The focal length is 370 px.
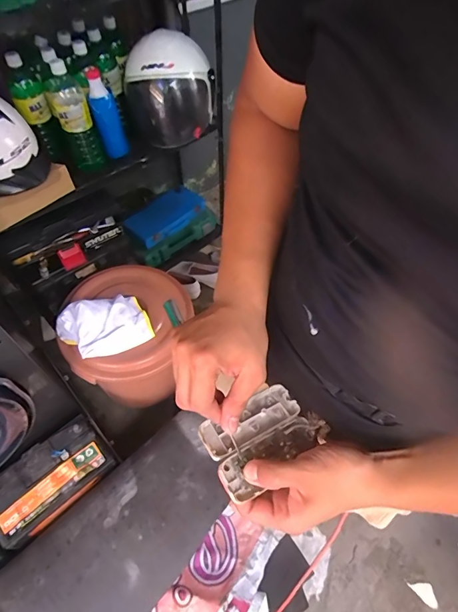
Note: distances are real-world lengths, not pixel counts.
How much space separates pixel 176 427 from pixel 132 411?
1.086ft

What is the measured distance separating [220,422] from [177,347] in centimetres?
8.6

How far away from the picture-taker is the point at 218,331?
13.79 inches

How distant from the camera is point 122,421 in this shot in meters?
1.285

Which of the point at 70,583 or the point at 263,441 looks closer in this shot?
the point at 263,441

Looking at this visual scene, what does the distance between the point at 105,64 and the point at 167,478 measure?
108.6 cm

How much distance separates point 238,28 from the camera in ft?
4.805

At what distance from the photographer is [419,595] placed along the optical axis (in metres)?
1.056

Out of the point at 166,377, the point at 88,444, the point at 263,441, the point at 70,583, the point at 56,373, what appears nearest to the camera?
the point at 263,441

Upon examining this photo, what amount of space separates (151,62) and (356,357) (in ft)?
2.975

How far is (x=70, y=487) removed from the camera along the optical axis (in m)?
0.957

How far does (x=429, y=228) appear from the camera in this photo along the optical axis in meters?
0.220

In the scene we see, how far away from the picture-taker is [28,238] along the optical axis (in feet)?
3.389

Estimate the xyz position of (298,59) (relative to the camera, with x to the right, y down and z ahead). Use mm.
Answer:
(52, -186, 281)

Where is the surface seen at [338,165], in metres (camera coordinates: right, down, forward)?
(0.075, -0.097, 0.257)

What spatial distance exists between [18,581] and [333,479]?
3.035ft

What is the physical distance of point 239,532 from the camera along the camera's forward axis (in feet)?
3.551

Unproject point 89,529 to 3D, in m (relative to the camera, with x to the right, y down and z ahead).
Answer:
(-0.339, 0.543, 0.905)

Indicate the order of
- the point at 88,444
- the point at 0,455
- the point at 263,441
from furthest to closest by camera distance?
the point at 88,444 → the point at 0,455 → the point at 263,441

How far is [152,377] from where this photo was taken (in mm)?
1022

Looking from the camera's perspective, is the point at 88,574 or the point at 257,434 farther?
the point at 88,574

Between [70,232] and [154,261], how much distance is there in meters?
0.363

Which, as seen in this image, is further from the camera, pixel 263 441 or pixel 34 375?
pixel 34 375
